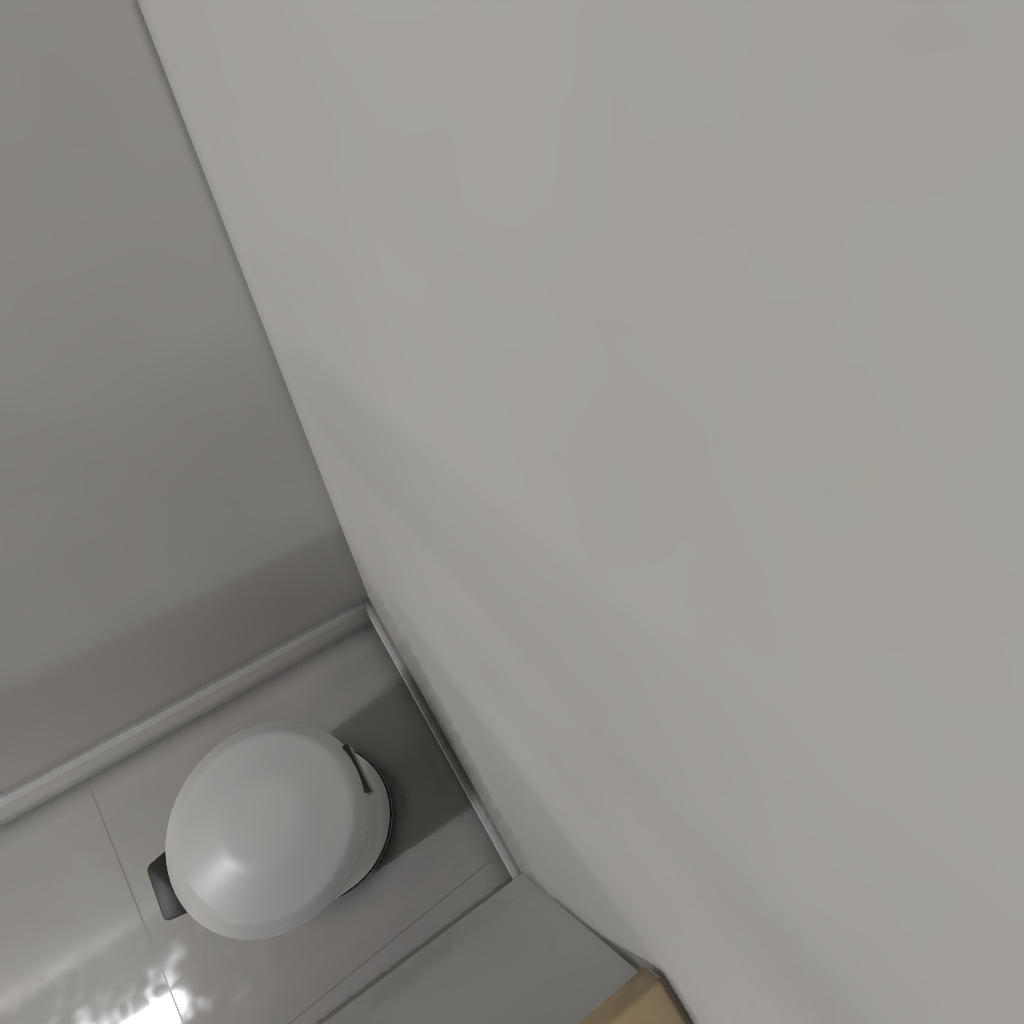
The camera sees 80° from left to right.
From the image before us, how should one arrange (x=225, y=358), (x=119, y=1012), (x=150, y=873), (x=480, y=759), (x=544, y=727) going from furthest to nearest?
1. (x=119, y=1012)
2. (x=150, y=873)
3. (x=480, y=759)
4. (x=225, y=358)
5. (x=544, y=727)

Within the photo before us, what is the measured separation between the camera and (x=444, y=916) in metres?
1.054

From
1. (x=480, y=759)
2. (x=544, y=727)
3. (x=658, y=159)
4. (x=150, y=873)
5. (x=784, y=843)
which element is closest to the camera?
(x=658, y=159)

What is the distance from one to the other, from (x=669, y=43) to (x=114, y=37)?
1.335ft

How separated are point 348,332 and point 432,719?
965mm

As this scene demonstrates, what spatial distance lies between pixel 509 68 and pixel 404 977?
3.209 ft

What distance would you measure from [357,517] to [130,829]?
890 mm

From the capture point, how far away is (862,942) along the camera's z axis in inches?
4.40

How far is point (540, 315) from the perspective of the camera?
10.8 centimetres

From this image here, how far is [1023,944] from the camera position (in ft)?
0.250

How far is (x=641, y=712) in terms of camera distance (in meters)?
0.157

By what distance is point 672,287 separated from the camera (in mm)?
76

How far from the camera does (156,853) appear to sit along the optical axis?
105.9 cm

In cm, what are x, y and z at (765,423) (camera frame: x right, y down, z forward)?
(3.0, -1.1, 7.3)

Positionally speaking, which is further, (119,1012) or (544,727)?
(119,1012)

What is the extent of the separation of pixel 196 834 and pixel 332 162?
83.6cm

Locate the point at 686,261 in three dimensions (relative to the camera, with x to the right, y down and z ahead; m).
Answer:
(0.021, -0.030, 0.072)

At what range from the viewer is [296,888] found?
737 mm

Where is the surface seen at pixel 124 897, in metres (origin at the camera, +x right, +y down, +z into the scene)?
(-0.652, 0.649, 1.027)

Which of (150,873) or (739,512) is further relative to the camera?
(150,873)

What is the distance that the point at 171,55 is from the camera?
30.8cm

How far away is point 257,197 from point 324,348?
7.3 cm

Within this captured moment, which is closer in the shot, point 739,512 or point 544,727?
point 739,512
